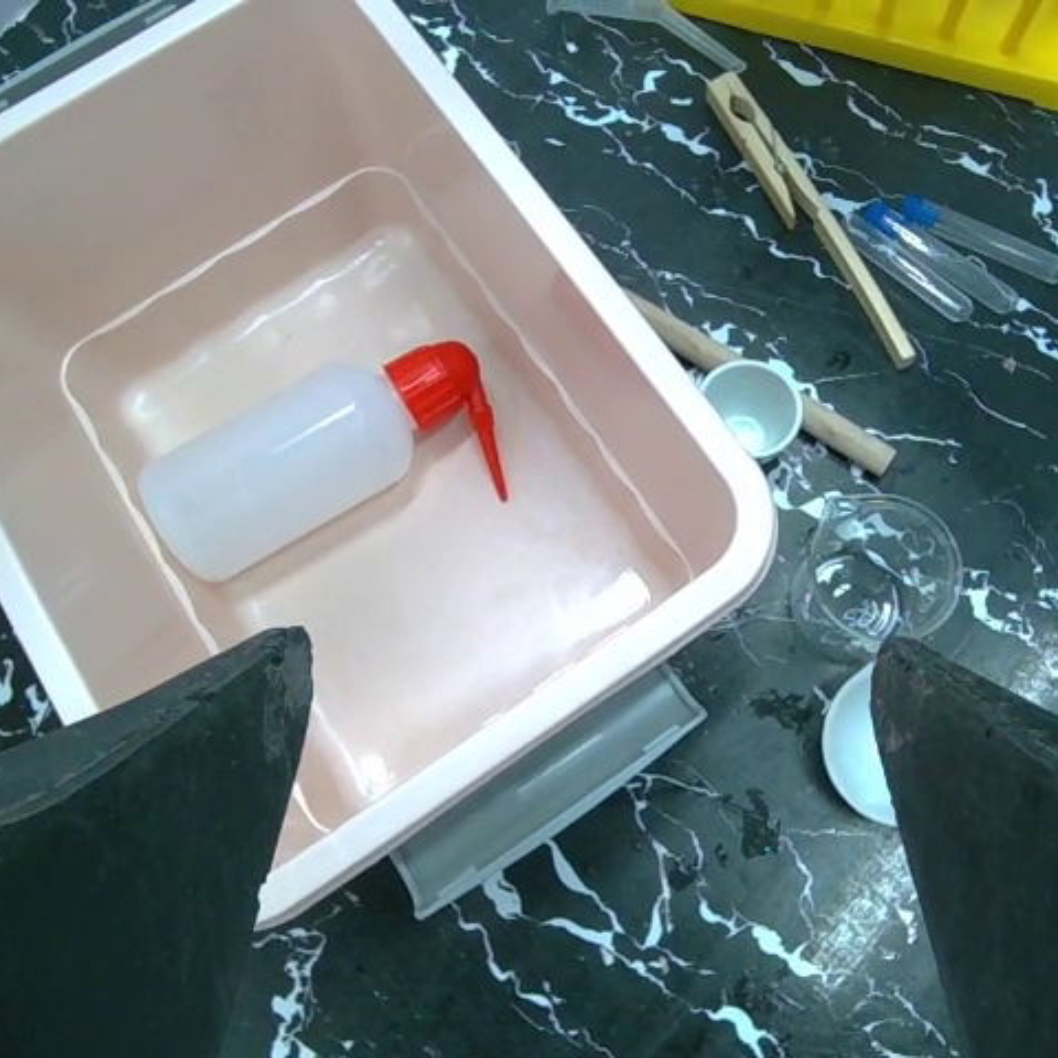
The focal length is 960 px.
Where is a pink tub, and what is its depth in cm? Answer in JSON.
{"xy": [657, 422], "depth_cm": 31.6}
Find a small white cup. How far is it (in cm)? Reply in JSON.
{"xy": [754, 406], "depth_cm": 41.6}
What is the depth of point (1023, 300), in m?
0.456
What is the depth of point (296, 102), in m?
0.391
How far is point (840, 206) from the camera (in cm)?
47.3
